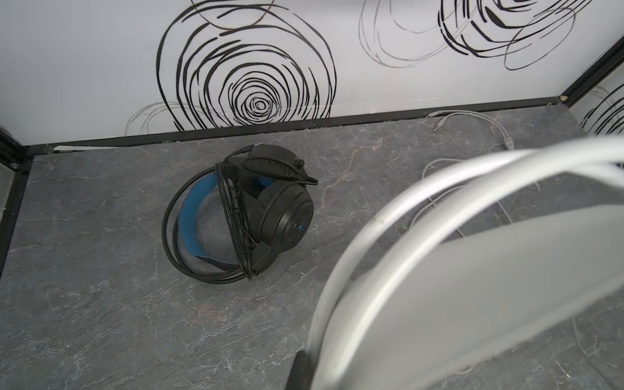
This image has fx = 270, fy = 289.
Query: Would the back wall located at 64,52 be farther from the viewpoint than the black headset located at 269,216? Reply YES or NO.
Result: YES.
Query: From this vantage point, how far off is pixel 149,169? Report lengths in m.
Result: About 0.466 m.
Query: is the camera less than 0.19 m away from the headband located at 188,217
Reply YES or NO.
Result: NO.
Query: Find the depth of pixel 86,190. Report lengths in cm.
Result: About 43.8 cm.
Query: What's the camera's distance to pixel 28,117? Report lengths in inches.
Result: About 18.1 in.
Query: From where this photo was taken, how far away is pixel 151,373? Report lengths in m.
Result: About 0.329 m.
